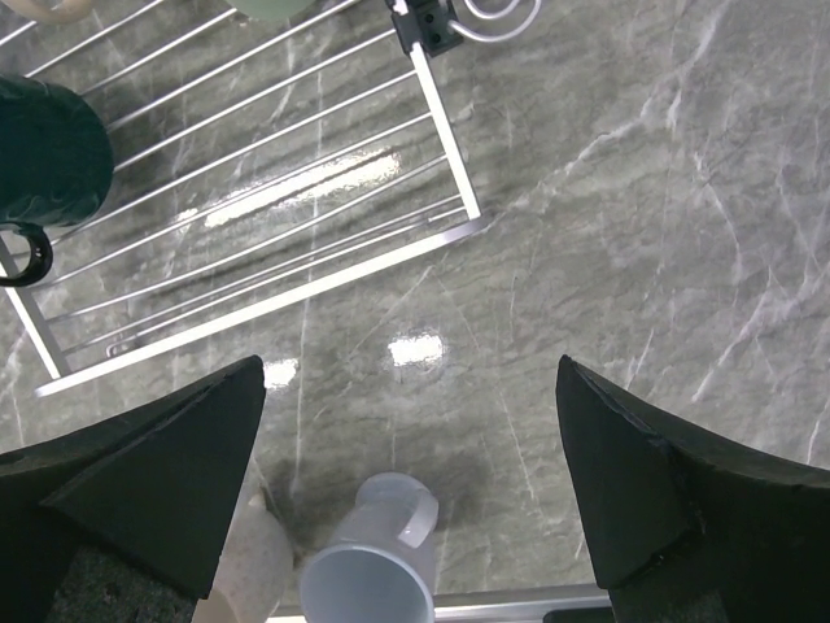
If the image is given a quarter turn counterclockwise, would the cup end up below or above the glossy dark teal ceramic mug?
above
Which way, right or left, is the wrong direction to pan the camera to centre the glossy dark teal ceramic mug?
right
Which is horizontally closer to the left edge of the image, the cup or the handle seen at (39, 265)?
the handle
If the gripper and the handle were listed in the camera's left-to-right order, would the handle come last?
no
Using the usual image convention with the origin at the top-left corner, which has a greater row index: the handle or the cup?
the cup
